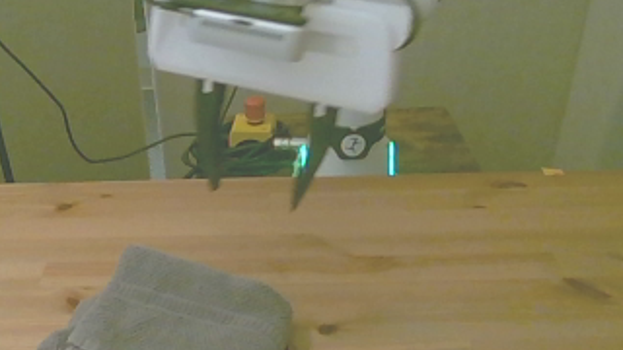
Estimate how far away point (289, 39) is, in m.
0.577
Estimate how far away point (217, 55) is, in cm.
60.1
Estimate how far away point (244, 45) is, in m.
0.589
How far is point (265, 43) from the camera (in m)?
0.582
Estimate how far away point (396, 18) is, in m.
0.553
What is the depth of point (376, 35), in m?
0.549
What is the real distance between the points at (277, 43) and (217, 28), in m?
0.050
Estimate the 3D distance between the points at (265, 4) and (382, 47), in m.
0.091
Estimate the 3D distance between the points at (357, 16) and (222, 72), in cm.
11.5
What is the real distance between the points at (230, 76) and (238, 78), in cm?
0.7
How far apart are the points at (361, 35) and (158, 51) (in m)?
0.166
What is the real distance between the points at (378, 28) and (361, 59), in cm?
2.5
